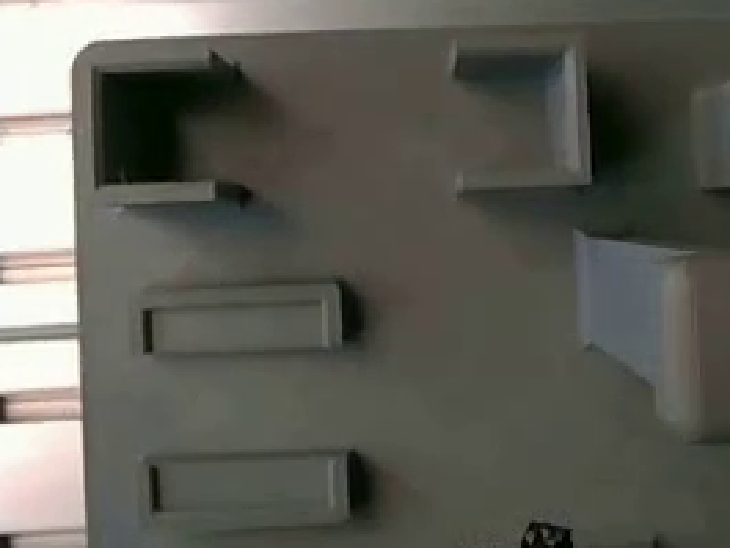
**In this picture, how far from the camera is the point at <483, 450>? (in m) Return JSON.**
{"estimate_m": 0.311}

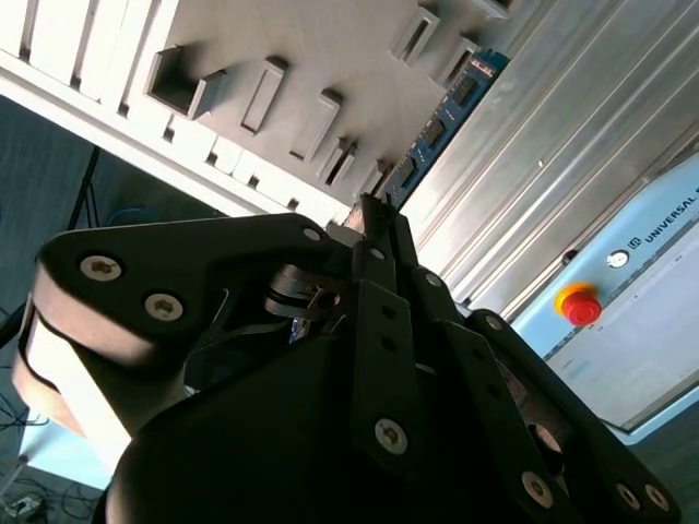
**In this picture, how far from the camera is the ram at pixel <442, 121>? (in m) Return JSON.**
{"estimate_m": 0.151}

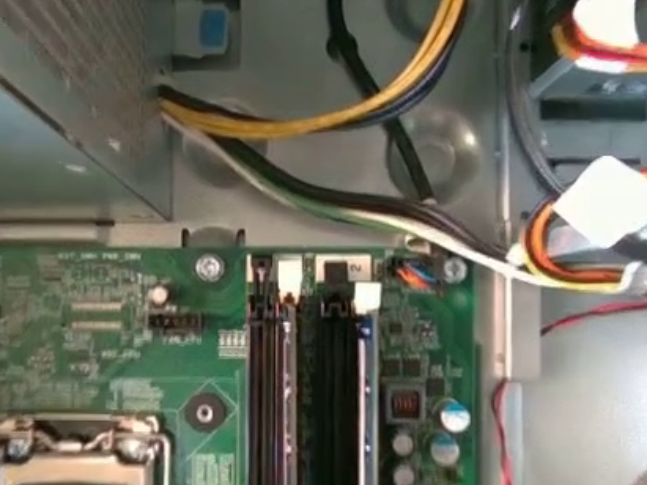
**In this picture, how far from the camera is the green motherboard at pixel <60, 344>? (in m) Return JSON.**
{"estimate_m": 0.180}

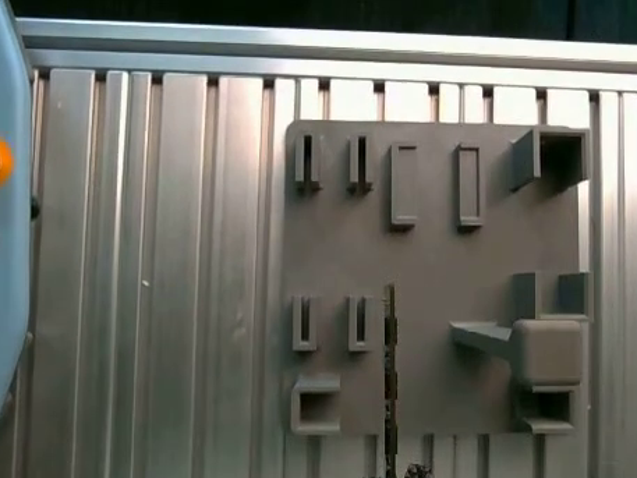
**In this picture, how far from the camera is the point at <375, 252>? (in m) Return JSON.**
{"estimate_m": 0.380}

